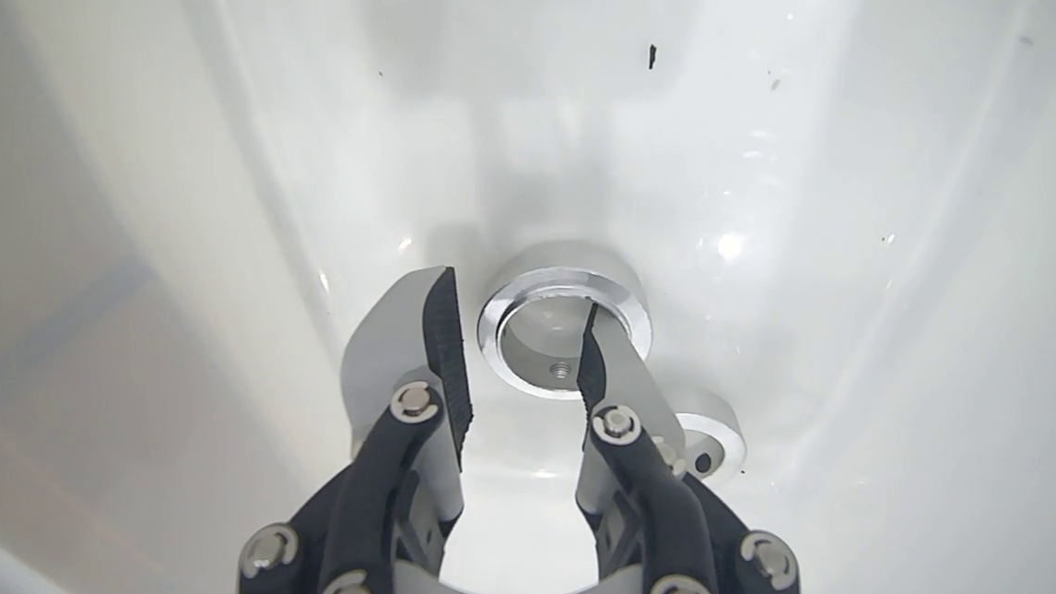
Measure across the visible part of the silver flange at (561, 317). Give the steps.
Real span: about 5.0 cm
Opposite edges: (488, 362), (634, 274)
Span in pixels = sqrt((634 - 488)^2 + (362 - 274)^2) = 170 px
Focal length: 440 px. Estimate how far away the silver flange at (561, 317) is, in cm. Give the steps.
Depth = focal length * real span / span in pixels = 440 * 5.0 / 170 = 12.9 cm
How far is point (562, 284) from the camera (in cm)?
12.1
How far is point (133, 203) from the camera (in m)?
0.124
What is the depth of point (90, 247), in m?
0.120
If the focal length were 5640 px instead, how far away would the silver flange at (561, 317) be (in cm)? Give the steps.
Depth = focal length * real span / span in pixels = 5640 * 5.0 / 170 = 165.9 cm
